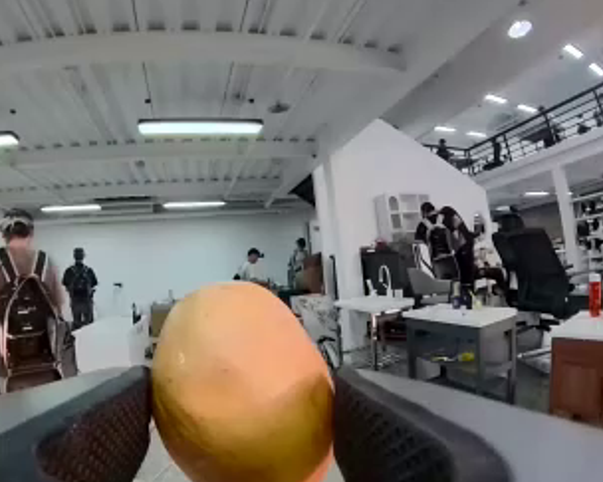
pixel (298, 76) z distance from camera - 2.7m
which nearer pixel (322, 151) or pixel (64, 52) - Pixel (64, 52)
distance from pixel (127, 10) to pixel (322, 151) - 3.1m
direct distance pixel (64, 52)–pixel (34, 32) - 0.3m
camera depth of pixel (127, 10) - 1.5m
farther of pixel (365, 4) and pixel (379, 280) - Pixel (379, 280)
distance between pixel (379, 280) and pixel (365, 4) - 2.8m
